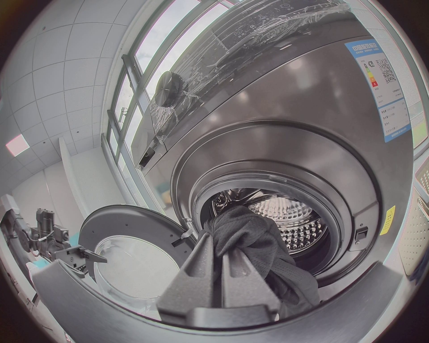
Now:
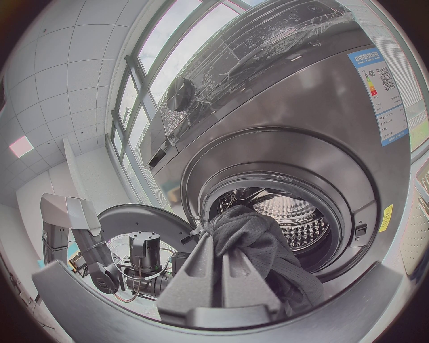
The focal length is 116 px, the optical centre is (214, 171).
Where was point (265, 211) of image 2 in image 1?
[260, 212]
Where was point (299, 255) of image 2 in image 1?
[296, 258]
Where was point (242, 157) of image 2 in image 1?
[233, 154]
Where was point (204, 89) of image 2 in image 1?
[191, 83]
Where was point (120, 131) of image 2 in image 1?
[115, 130]
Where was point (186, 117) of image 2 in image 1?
[174, 113]
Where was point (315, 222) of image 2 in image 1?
[312, 223]
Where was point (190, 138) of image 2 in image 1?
[178, 135]
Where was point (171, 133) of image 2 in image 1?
[160, 130]
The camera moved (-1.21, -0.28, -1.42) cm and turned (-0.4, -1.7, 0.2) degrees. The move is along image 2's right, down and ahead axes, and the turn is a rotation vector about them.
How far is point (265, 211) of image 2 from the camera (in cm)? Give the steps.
In image 1: (260, 212)
Lens distortion: small
Corrected for the turn = (260, 212) rotated by (0.4, 1.7, -0.2) degrees = (264, 211)
Shift in x = 264 - 265 = -1 px, too small to triangulate
Depth ~ 52.9 cm
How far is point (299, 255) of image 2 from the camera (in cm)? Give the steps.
In image 1: (296, 258)
Lens distortion: too large to triangulate
Depth ~ 23.3 cm
